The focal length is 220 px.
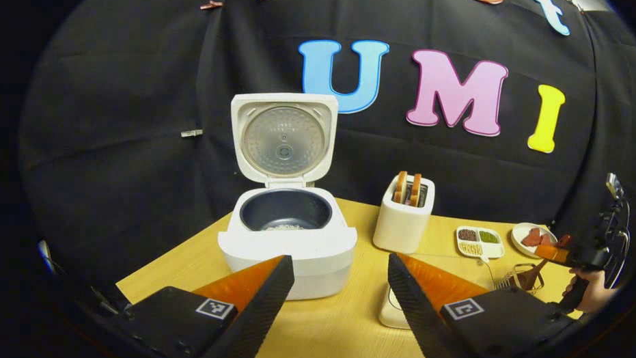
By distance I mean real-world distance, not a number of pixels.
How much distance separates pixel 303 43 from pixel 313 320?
3.146 ft

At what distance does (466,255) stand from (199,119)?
3.900ft

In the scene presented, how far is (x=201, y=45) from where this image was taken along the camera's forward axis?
741 millimetres

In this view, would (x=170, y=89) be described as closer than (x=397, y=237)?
No

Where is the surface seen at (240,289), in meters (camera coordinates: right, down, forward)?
(-0.045, 0.071, 0.104)

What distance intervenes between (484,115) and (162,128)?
1.233 meters

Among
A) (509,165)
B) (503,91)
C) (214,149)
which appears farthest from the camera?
(214,149)

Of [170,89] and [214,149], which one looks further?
[214,149]

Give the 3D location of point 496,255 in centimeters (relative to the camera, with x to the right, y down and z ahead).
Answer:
(48.3, 26.4, 42.1)

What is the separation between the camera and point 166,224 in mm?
823

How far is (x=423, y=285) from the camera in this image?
3.89 inches

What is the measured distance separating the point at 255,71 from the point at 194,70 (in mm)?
326

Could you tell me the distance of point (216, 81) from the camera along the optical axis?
2.739 ft

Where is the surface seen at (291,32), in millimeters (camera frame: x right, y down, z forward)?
(-123, -651, 680)

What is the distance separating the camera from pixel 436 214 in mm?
739

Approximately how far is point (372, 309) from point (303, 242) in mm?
233

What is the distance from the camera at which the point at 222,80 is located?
83.3 cm

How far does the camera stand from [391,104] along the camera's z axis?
0.666 m

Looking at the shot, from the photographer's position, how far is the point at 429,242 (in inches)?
21.39

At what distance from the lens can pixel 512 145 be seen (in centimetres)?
53.0

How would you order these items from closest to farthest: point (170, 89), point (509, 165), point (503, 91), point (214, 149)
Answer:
point (503, 91) → point (509, 165) → point (170, 89) → point (214, 149)

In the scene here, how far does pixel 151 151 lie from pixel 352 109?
831 mm

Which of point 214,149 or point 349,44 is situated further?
point 214,149
